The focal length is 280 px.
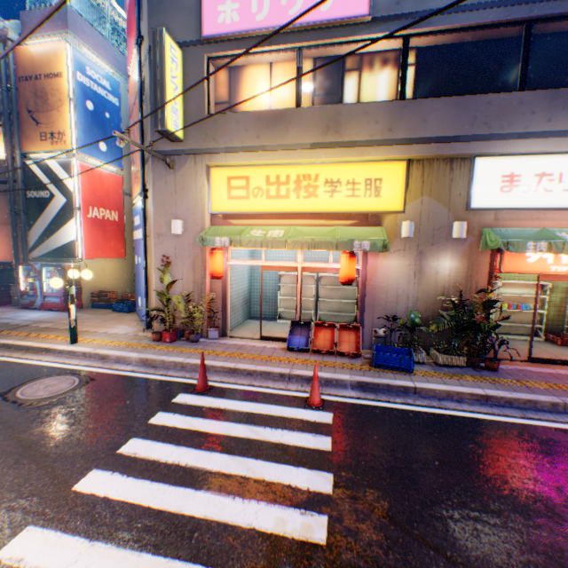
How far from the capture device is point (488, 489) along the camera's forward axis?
3715mm

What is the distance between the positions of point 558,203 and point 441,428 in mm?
6321

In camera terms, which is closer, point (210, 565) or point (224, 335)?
point (210, 565)

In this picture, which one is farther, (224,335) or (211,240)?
(224,335)

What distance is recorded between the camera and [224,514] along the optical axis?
3.28 m

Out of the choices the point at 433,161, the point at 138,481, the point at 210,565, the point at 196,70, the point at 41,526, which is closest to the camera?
the point at 210,565

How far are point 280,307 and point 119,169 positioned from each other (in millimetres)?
11340

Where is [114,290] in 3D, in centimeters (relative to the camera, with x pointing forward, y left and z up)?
(1484, 888, -35)

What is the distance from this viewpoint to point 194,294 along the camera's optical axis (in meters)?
9.02

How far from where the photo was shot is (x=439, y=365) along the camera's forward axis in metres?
7.34

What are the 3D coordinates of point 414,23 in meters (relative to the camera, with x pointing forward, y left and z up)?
(3.33, -1.53, 3.05)

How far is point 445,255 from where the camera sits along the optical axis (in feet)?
25.4

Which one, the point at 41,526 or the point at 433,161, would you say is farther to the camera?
the point at 433,161

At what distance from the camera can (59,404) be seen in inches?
216

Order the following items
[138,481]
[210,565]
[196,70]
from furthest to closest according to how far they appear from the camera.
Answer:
[196,70]
[138,481]
[210,565]

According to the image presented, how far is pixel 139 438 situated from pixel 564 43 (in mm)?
12790

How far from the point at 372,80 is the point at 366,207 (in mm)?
3585

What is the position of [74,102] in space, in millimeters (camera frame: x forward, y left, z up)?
(12203, 9019, 7799)

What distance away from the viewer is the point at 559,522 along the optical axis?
3.28 metres

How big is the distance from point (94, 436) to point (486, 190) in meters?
9.91

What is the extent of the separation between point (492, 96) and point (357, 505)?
29.7 feet

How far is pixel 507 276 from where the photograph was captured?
10211mm

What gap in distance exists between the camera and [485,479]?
388 cm
